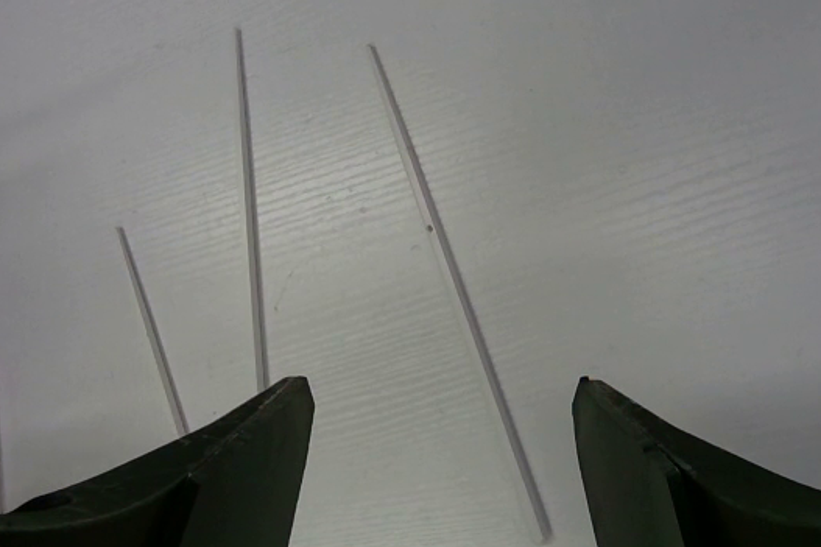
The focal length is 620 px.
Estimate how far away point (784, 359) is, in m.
0.239
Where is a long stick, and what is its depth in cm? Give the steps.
Position in the image: (535, 515)
Endpoints: (374, 47), (544, 541)
Size in the image = √((544 - 374)² + (541 - 47)²) = 522 px
Physical size ≈ 22.9 cm
Distance = focal length · physical size / size in the image = 620 · 22.9 / 522 = 27.2 cm
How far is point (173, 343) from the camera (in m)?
0.306
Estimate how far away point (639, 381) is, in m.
0.253
